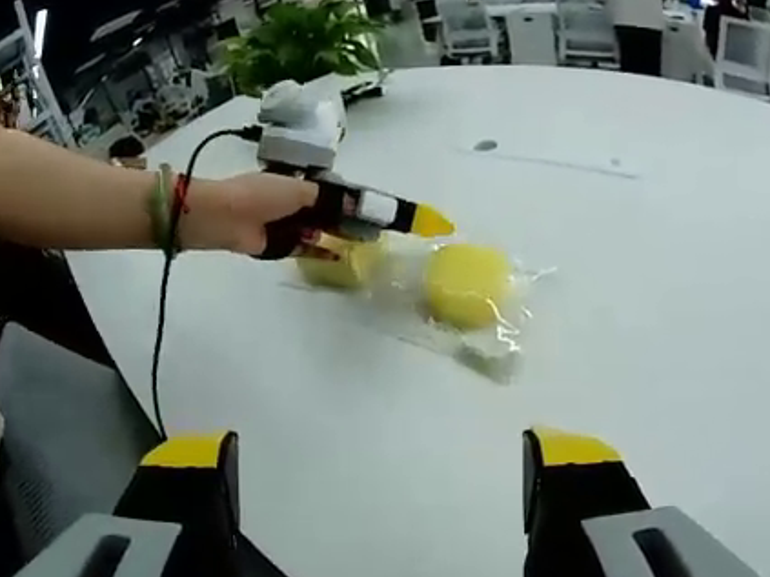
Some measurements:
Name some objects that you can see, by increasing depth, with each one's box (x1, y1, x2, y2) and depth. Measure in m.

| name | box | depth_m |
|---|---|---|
| yellow round object | [426, 244, 510, 329] | 0.318 |
| clear plastic bag | [364, 235, 553, 382] | 0.382 |
| yellow round object | [297, 235, 384, 289] | 0.399 |
| white office chair | [557, 0, 619, 67] | 2.249 |
| white office chair | [439, 2, 499, 62] | 2.881 |
| white office chair | [187, 67, 215, 109] | 5.006 |

